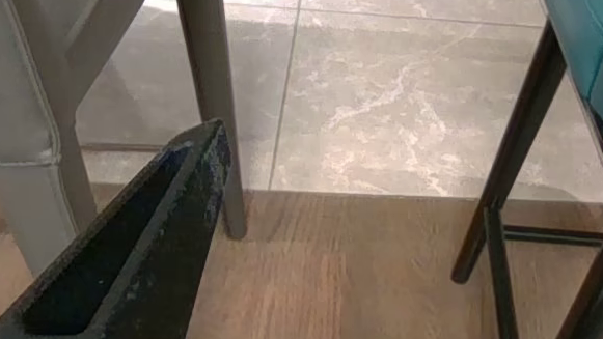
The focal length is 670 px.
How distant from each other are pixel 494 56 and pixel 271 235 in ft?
2.258

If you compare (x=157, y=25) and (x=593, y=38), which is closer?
(x=593, y=38)

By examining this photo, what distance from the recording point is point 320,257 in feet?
3.363

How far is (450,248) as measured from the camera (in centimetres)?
102.9

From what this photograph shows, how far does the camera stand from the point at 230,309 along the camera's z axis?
96.5 centimetres

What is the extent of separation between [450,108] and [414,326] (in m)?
0.514

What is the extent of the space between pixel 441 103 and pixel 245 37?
0.445m

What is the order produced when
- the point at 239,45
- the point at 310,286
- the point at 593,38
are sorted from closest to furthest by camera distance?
1. the point at 593,38
2. the point at 310,286
3. the point at 239,45

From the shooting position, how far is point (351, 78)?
4.472 ft

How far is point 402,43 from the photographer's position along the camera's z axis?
4.811 feet

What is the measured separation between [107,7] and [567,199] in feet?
2.859

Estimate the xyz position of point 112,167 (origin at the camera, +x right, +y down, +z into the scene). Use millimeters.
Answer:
(-295, -4, 1171)

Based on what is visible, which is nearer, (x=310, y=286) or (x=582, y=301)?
(x=582, y=301)

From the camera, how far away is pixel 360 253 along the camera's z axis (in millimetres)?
1029

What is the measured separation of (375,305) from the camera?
0.960m

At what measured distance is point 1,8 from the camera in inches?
13.56

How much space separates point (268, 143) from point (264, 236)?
0.710 ft

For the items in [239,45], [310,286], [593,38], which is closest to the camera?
[593,38]

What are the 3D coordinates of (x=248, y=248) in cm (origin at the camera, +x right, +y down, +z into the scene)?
(-7.3, 11.7, 104.2)

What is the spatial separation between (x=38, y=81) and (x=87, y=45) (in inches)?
2.71

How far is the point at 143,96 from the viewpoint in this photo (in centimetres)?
131.2

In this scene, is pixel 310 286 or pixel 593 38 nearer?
pixel 593 38

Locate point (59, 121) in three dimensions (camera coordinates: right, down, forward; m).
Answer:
(-0.129, -0.026, 0.402)
